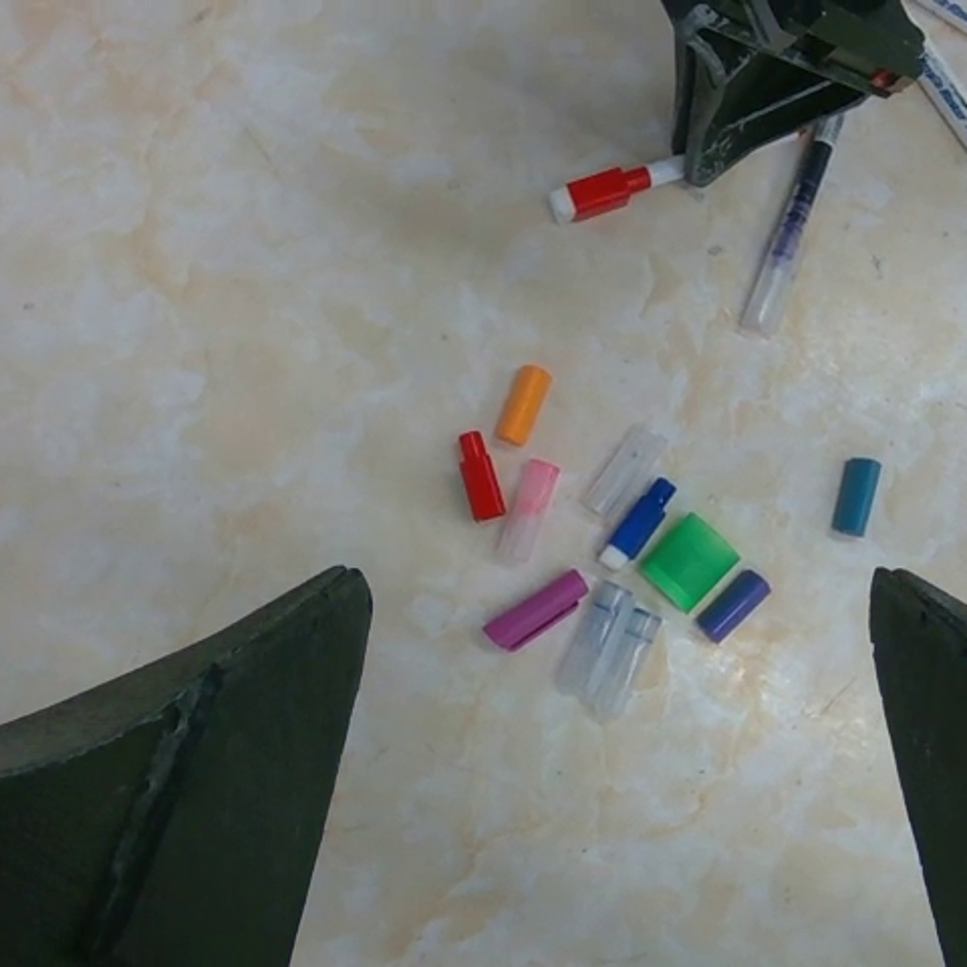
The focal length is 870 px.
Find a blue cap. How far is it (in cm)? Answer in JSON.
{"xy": [736, 603], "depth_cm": 33.4}
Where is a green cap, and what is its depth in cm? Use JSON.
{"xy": [694, 555], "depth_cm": 33.1}
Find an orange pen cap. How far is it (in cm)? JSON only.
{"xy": [534, 377], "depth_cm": 33.8}
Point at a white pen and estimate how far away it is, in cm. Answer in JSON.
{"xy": [961, 105], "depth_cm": 36.7}
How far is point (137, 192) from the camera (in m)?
0.342
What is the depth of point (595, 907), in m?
0.328
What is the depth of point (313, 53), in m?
0.353
